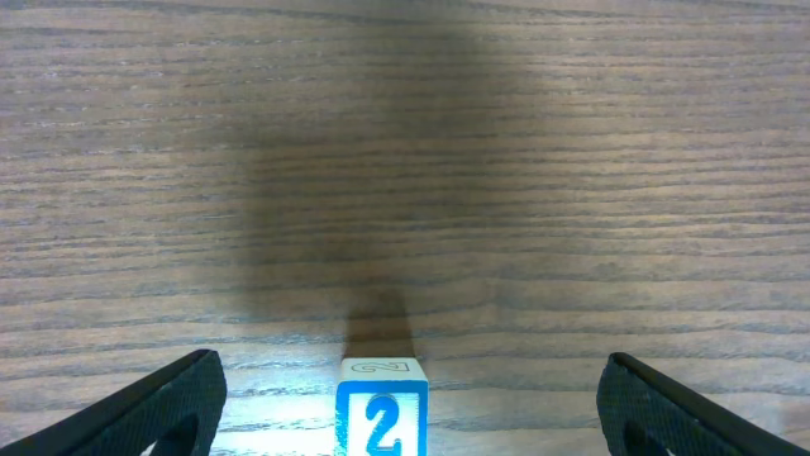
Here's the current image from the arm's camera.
**Measure the sideways offset of the block near (381, 404) from the jaws. (Unit: millimeters) Roughly is fine.**
7 millimetres left.

**Give the along-axis distance from the fingertip plane to the block near (381, 404).
(A) 2 millimetres (B) 5 millimetres (C) 21 millimetres (D) 10 millimetres**
(C)

**State the up/down offset of the block near (381, 404) from the gripper's pointing line in the end effector's frame.
(A) 34 millimetres up (B) 34 millimetres down**
(B)

